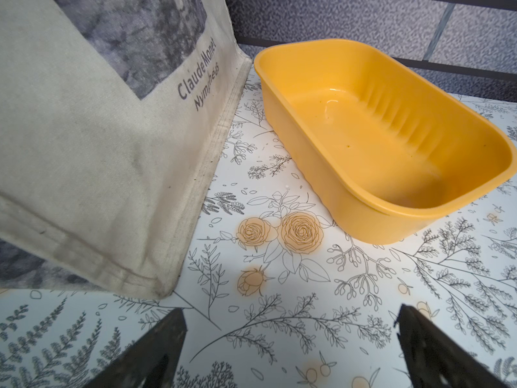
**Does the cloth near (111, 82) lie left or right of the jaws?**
left

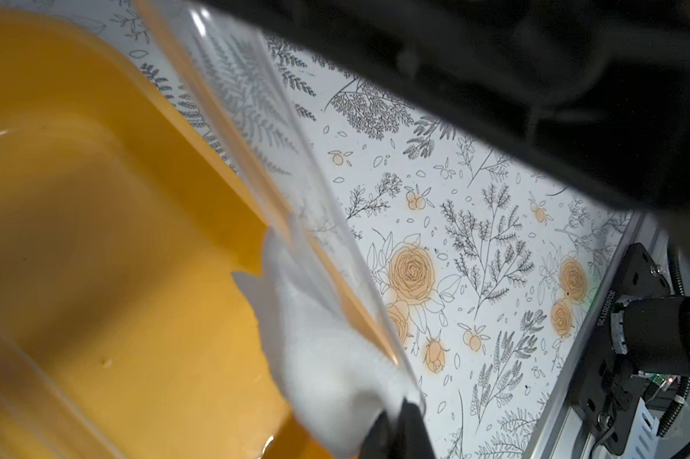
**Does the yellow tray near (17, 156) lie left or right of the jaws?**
left

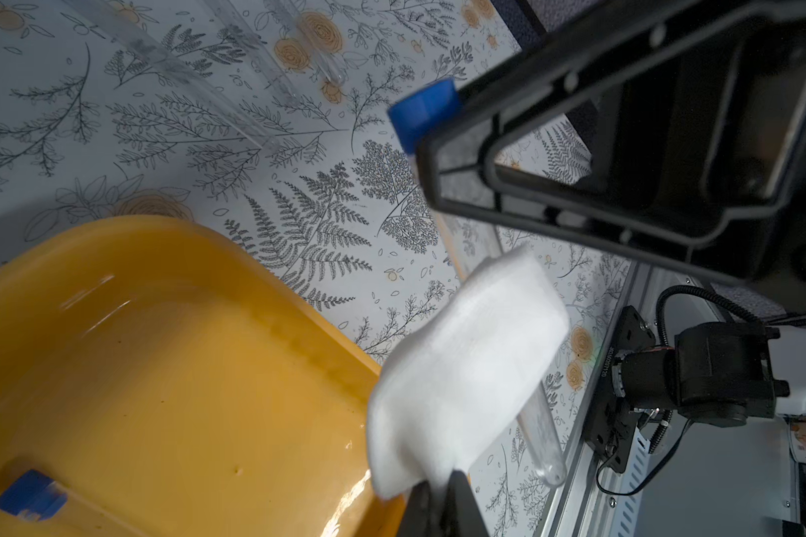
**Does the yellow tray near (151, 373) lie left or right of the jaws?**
left

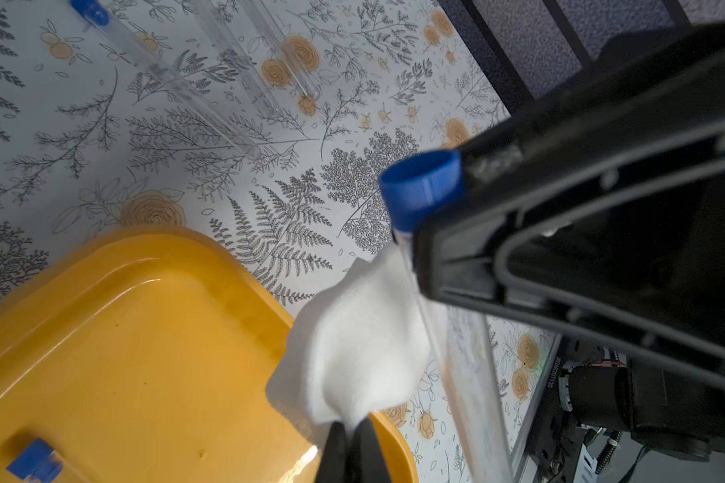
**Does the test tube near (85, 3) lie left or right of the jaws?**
left

